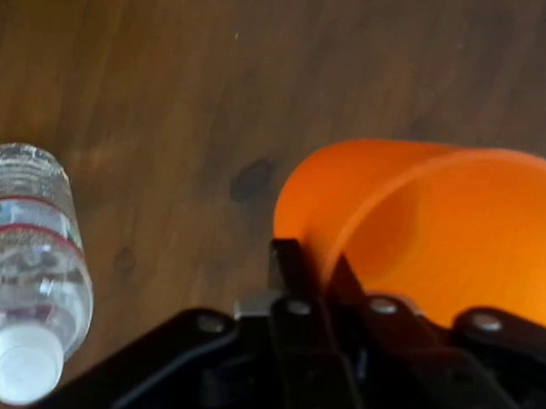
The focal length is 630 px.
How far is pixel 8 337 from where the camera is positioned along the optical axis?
0.739ft

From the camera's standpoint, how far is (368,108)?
481 millimetres

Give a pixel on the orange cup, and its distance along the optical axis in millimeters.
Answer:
[479, 232], 200 millimeters

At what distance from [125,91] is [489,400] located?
34.7cm

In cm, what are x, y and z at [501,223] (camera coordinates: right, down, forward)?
(6.6, 0.6, 19.5)

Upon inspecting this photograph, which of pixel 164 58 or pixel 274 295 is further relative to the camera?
pixel 164 58

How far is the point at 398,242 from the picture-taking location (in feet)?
0.709

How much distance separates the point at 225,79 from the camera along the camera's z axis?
42.7 cm

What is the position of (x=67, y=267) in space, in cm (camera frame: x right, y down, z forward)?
(-9.0, 2.8, 26.5)

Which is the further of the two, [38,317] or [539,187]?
[38,317]

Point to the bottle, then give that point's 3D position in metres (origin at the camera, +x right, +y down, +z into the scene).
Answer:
(18, 276), at (-0.105, 0.030, 0.248)

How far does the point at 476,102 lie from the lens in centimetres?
51.7

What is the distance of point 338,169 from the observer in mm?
176

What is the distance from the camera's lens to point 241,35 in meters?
0.420

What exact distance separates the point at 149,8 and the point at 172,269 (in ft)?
0.623

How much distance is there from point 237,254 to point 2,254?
0.823 feet

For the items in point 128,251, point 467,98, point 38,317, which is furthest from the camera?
point 467,98

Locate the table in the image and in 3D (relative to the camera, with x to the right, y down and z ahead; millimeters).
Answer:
(172, 71), at (-67, -88, 410)

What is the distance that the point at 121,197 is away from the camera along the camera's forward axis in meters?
0.430

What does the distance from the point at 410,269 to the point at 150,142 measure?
253 mm
